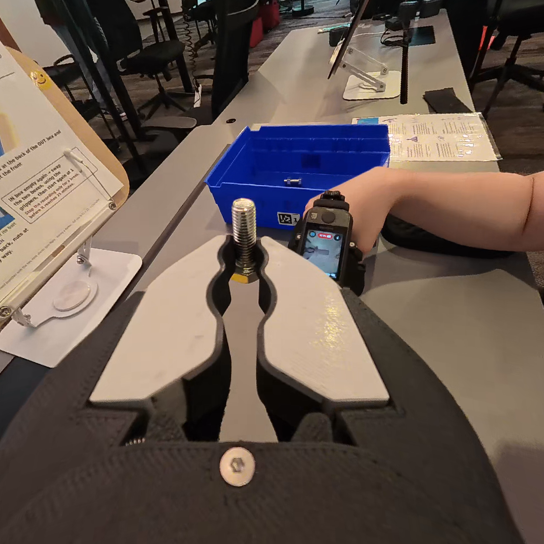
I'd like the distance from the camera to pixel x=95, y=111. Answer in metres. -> 2.109 metres, roughly.
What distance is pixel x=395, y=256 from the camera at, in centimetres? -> 48.3 centimetres, roughly.
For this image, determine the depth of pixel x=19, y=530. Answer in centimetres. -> 4.2 centimetres, roughly.
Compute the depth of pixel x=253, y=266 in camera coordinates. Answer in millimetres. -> It's roughly 131 millimetres from the lens.
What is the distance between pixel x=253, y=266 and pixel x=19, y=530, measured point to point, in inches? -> Looks like 4.0 inches.
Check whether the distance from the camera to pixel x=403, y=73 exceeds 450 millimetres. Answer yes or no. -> yes
